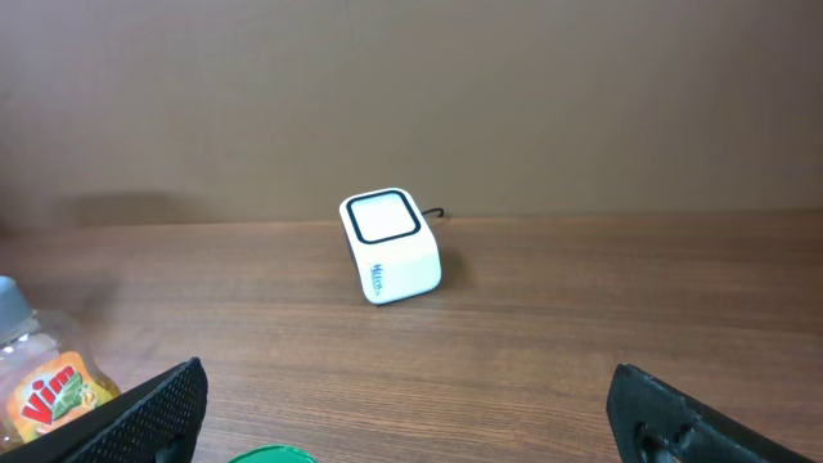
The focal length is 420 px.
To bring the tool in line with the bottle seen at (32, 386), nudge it left.
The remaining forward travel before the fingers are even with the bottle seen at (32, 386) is 11.0cm.
